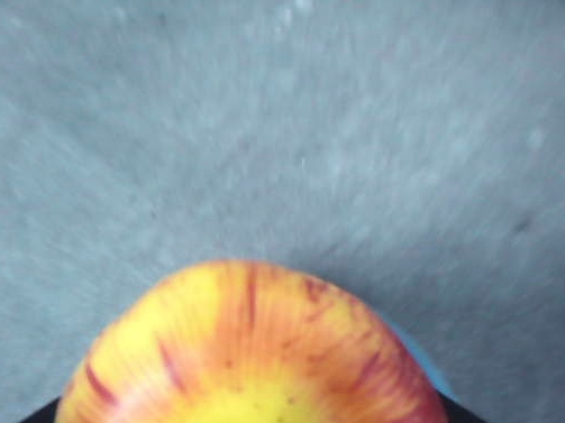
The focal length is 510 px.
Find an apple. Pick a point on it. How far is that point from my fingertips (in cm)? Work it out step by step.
Where the fingertips would meet: pixel (252, 388), depth ≈ 12.3 cm
Apple: pixel (252, 414), depth ≈ 7.4 cm
Ahead = object depth − fingertip depth = 7.4 − 12.3 = -4.9 cm
Right of the fingertips ≈ 0.0 cm
Down from the fingertips ≈ -0.8 cm
Total distance = √(ahead² + right² + down²) = √((-4.9)² + 0.0² + (-0.8)²) = 5.0 cm
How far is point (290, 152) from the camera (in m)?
0.224
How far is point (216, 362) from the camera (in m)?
0.075
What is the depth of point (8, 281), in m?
0.218
